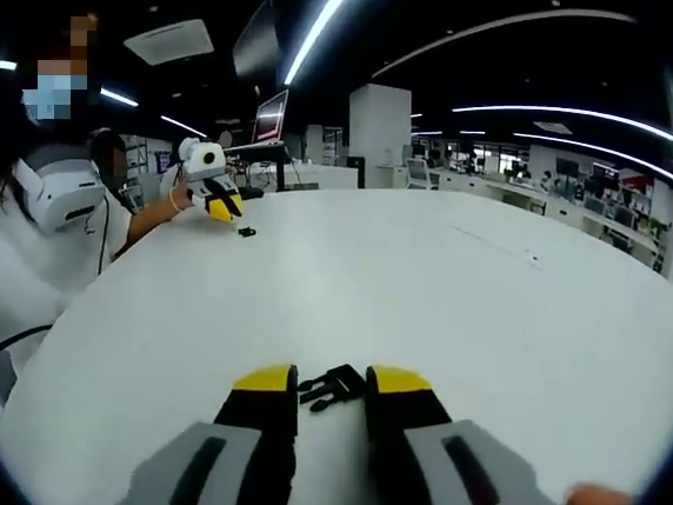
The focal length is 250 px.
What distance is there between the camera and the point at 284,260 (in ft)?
0.918

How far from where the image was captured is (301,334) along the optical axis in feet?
0.530

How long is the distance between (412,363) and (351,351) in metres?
0.039

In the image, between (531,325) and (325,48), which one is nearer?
(531,325)

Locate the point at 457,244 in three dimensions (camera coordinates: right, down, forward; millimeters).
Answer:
(179, -14, 342)

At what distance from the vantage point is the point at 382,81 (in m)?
4.370

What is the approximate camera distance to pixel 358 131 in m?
5.067

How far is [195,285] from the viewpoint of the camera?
0.220m

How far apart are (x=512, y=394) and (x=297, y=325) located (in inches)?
5.95

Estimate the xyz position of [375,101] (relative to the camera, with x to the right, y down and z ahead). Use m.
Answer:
(0.843, -3.227, 4.606)

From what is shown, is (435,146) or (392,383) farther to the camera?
(435,146)

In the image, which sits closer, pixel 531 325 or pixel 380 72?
pixel 531 325

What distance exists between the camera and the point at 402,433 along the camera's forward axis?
5.9cm

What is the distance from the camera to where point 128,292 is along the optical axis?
0.197 meters

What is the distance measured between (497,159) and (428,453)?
19.089 feet

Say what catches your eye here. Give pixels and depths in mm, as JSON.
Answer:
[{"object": "white table", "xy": [428, 285], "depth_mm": 226}]

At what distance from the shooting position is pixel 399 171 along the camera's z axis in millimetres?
3999

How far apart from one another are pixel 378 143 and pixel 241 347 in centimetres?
536.0
